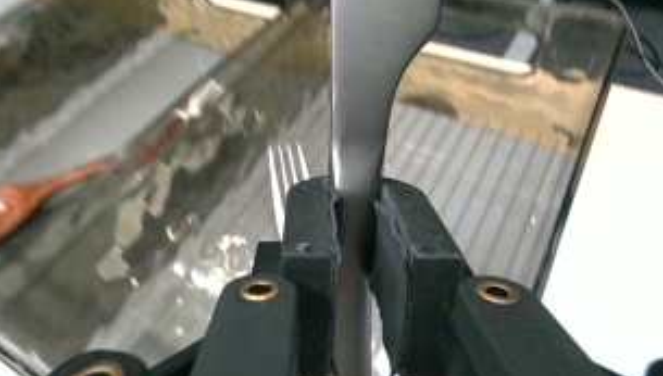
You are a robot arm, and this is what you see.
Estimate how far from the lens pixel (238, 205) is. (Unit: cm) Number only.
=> 26.7
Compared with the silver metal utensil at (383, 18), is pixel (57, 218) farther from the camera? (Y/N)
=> Y
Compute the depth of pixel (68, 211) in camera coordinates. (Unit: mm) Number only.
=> 183
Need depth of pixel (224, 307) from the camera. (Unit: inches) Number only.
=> 2.5
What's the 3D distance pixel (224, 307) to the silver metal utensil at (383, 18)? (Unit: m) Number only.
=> 0.057
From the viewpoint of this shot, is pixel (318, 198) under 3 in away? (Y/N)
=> N
